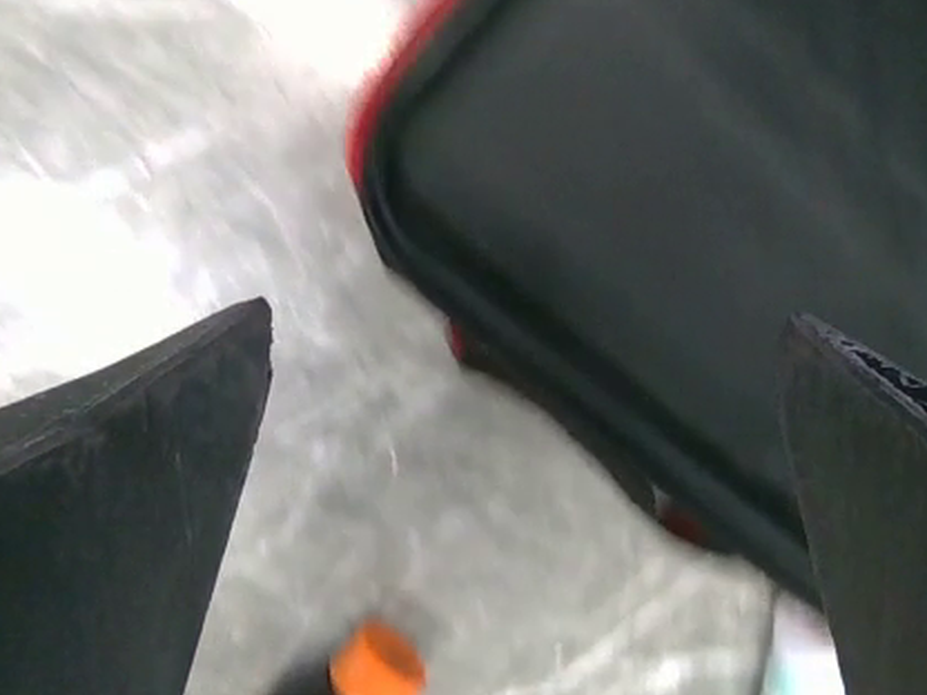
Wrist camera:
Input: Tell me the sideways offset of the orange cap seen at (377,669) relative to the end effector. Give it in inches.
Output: Approximately 2.0 inches to the left.
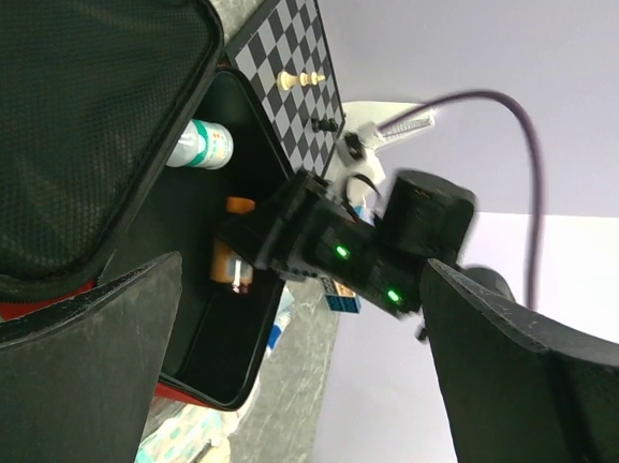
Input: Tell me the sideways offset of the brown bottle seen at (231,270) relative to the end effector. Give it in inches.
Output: Approximately 3.3 inches to the left.
